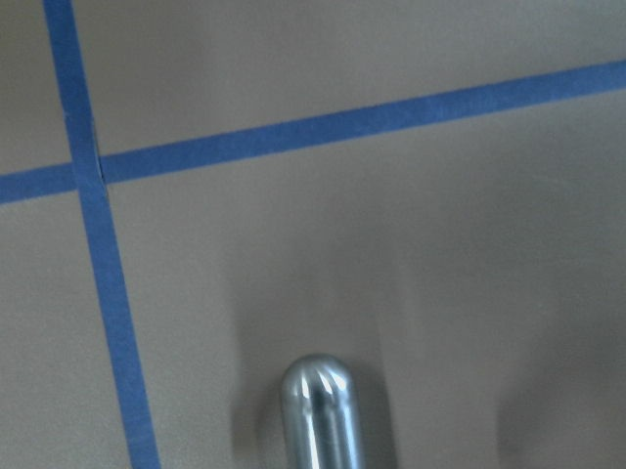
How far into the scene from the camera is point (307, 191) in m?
0.15

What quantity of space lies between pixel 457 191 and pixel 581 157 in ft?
0.14

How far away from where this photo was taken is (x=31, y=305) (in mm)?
155

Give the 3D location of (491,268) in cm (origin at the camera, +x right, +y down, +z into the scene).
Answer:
(6.0, 1.1, 15.3)

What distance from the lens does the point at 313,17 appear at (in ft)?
0.50

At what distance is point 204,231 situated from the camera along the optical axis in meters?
0.15

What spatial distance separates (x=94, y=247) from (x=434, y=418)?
12.9cm

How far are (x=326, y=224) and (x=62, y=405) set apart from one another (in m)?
0.11

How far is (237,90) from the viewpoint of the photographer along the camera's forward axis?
0.502 feet

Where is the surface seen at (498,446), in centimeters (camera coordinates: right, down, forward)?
(6.3, 7.1, 15.4)

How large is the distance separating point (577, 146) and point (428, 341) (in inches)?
3.25

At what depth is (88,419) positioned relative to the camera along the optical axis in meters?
0.16

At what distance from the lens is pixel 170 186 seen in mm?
154

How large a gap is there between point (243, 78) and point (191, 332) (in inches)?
3.45

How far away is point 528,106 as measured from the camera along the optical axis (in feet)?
0.50

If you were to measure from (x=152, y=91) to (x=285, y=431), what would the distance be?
0.12 metres

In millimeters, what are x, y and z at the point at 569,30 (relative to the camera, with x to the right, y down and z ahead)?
(86, -69, 152)

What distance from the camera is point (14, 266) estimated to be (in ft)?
0.51
